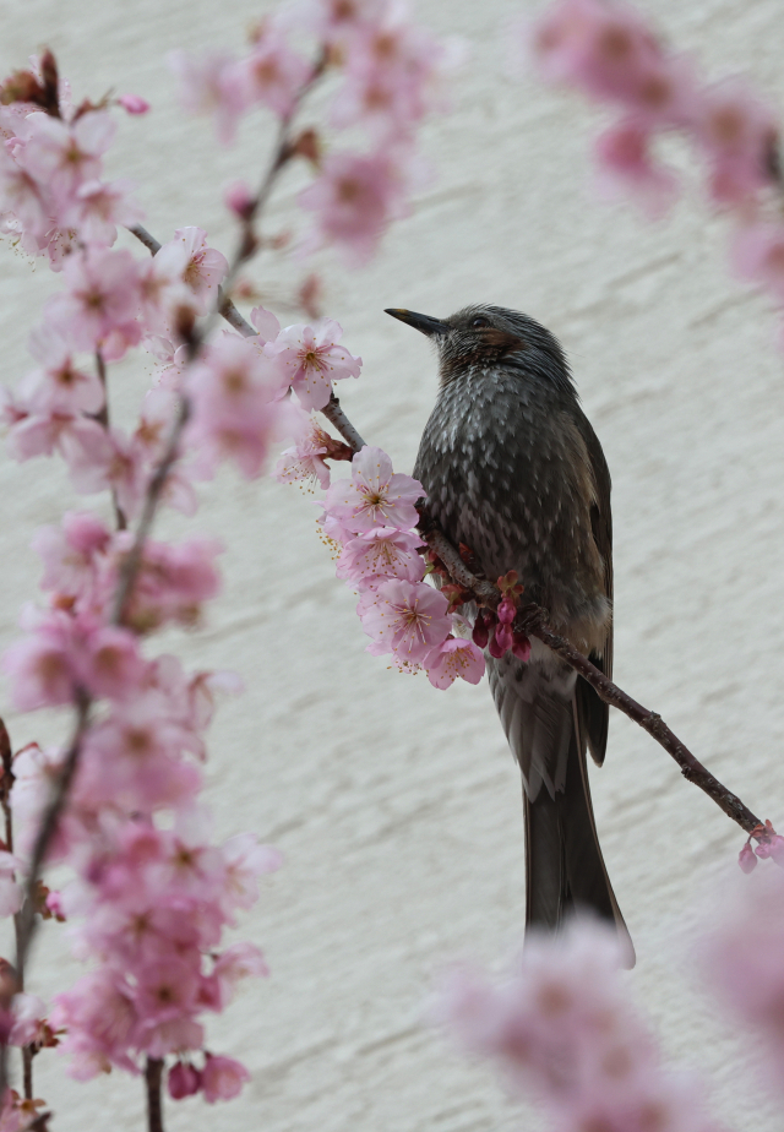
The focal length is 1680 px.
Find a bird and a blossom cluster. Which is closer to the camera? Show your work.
Bird: pixel (557, 555), depth ≈ 66.6 cm
Blossom cluster: pixel (395, 572), depth ≈ 52.5 cm
Depths: 52.5 < 66.6
Answer: blossom cluster
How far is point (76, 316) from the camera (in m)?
0.397
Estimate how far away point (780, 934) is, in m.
0.376
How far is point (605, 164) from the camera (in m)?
0.397
